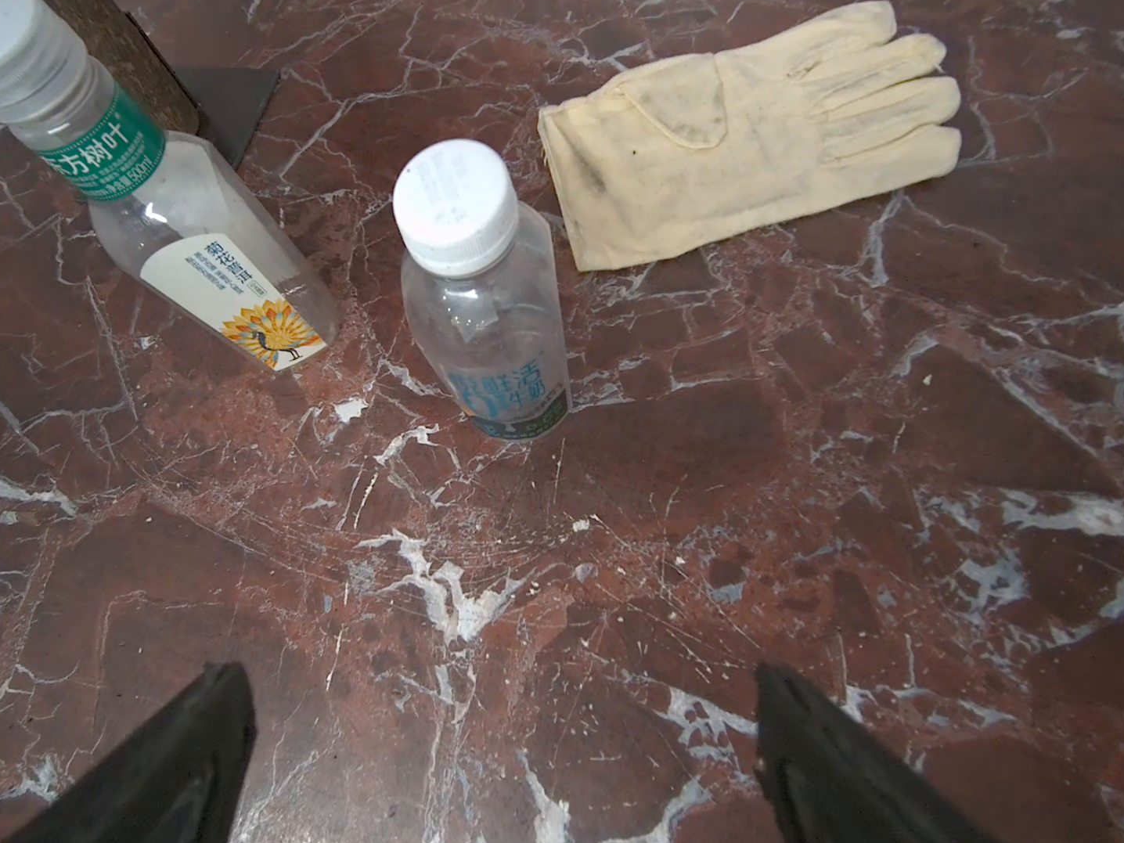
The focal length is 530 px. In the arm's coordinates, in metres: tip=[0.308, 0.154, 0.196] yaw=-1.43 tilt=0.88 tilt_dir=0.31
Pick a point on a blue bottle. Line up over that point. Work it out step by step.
Blue bottle: pixel (485, 318)
Where the gripper would land: (570, 648)
Offset right in the picture ≈ -0.018 m
Offset up in the picture ≈ 0.105 m
Picture right, in the arm's axes = (cos(yaw), sin(yaw)) = (cos(-1.43), sin(-1.43)) = (0.140, -0.990)
Picture up, in the arm's axes = (-sin(yaw), cos(yaw)) = (0.990, 0.140)
Move = offset right × picture right + offset up × picture up = -0.018 × (0.140, -0.990) + 0.105 × (0.990, 0.140) = (0.101, 0.033) m
New position = tip + move = (0.308, 0.154) + (0.101, 0.033) = (0.409, 0.187) m
Length of the move = √(0.101² + 0.033²) = 0.106 m
Lined up to begin with (within 0.02 m)? 0.106 ≥ 0.02, so no
